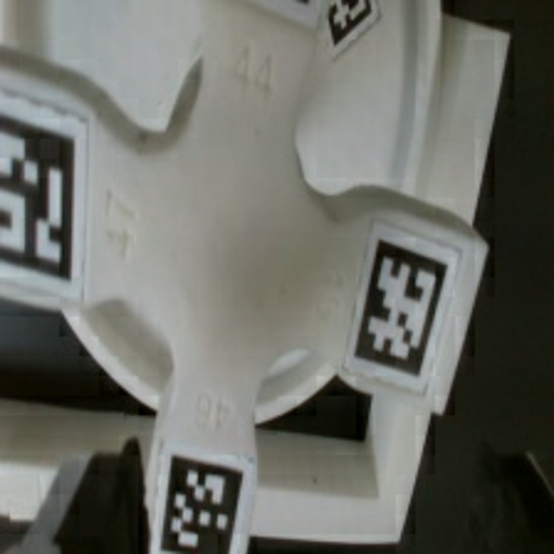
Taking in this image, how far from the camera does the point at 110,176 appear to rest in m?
0.082

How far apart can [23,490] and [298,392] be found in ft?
0.486

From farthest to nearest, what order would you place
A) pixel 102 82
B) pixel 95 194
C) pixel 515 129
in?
1. pixel 515 129
2. pixel 102 82
3. pixel 95 194

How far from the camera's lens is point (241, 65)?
80 mm

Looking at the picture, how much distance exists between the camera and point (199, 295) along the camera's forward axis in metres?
0.089

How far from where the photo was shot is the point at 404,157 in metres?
0.197

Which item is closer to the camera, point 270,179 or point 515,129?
point 270,179

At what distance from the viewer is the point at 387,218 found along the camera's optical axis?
9.3 cm

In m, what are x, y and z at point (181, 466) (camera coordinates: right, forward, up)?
(-0.026, 0.102, -0.029)

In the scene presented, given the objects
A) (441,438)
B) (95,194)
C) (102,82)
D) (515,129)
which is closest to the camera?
(95,194)

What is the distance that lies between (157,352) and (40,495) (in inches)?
2.91

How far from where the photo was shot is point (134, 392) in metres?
0.202

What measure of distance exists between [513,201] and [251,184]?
0.195 m

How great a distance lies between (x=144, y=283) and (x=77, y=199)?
0.017 meters

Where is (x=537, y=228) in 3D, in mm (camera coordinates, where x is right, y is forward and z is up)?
(151, 230, 14)

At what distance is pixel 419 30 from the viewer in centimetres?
18.2

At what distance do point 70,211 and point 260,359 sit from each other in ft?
0.150

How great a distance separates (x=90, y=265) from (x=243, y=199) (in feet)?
0.114

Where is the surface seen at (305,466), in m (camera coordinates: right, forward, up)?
(0.014, 0.230, -0.064)

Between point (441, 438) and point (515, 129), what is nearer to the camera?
point (515, 129)

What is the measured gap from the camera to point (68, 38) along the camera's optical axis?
0.174 m

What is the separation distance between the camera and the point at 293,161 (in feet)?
0.282

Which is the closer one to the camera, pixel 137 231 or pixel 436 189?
pixel 137 231
